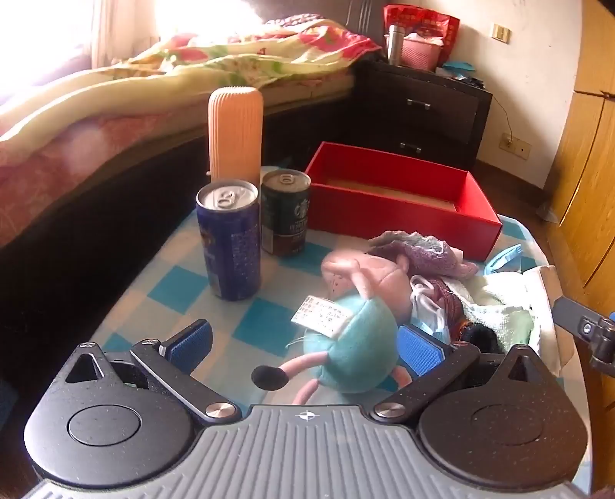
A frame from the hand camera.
Question: Give the depth of the surface at (379, 361) relative to the camera. In inches, please.
Answer: 7.2

Question: Say how far the surface at (356, 238) is from the surface at (379, 361). In inches, please.
Answer: 8.9

Question: Please tell me the depth of the surface at (265, 250) as seen from the camera. In inches, please.
Answer: 13.9

Question: Estimate how far from the lens the surface at (356, 238) is. In inches, please.
Answer: 15.3

Question: When you look at this picture and think about how far things are from the camera, which would you say is nearer, the surface at (371, 220) or the surface at (216, 453)?
Answer: surface at (216, 453)

